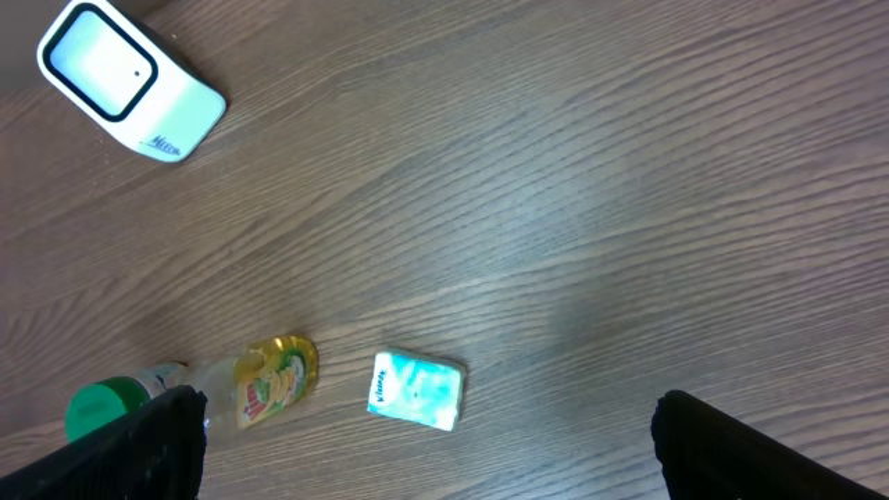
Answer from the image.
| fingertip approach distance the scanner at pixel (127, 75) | 34.3 cm. |
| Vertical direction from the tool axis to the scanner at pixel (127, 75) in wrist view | Up. |
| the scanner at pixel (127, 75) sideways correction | Left 27.7 cm. |
